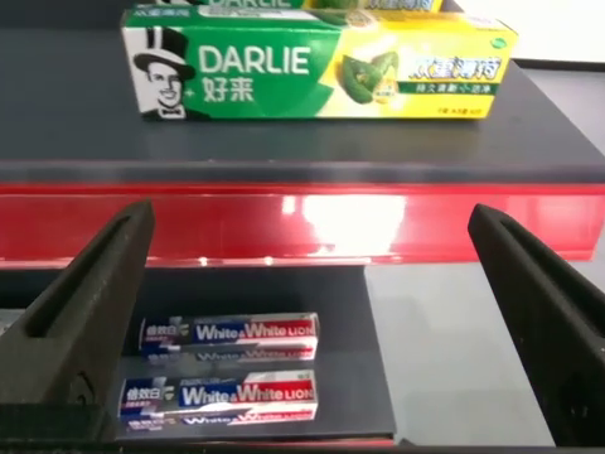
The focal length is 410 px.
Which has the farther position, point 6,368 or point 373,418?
point 373,418

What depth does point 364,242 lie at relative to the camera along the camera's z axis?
21.1 cm

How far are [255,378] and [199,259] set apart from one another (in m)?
0.337

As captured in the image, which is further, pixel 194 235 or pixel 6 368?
pixel 194 235

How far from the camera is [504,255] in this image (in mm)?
108

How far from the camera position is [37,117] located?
21.0 centimetres

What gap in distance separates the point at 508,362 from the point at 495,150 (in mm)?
1093

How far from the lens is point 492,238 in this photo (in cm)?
11.4

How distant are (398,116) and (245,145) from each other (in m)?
0.091

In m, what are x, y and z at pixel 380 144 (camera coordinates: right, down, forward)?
(0.040, -0.043, 0.216)

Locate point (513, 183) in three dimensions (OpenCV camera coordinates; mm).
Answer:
(106, -22, 212)

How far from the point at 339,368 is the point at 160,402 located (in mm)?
231

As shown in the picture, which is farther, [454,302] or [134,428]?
[454,302]

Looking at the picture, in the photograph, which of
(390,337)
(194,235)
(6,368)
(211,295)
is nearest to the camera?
(6,368)

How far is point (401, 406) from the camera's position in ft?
3.412

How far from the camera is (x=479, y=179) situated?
0.210 m

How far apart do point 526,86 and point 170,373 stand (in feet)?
1.518

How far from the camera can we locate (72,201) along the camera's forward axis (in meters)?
0.185

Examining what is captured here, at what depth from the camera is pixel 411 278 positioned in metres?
1.266

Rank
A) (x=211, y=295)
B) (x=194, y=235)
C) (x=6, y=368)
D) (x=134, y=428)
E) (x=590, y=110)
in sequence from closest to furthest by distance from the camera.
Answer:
(x=6, y=368) → (x=194, y=235) → (x=134, y=428) → (x=211, y=295) → (x=590, y=110)

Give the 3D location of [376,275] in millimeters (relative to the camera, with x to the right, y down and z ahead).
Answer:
(223, 147, 1262)

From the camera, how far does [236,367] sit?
0.521 metres

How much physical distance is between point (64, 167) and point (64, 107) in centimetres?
5.5
